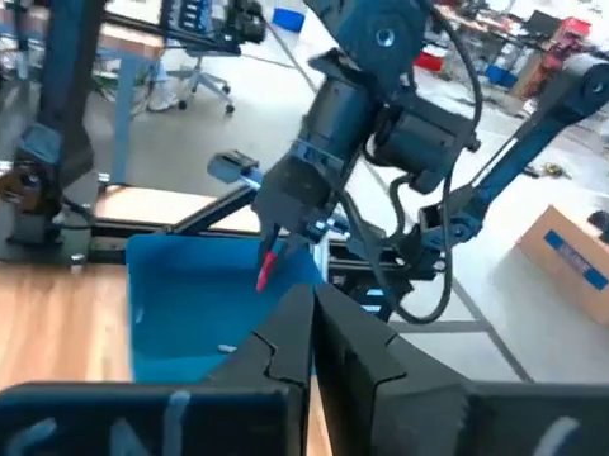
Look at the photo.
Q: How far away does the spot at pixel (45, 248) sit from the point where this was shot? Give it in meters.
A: approx. 0.501 m
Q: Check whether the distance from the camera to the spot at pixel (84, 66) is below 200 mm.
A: nope
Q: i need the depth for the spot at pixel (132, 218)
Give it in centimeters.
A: approx. 62.3 cm
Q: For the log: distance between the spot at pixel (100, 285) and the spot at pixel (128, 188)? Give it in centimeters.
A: approx. 22.0 cm
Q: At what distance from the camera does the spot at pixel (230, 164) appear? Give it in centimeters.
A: approx. 49.3 cm
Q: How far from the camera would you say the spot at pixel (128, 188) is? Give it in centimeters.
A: approx. 67.5 cm
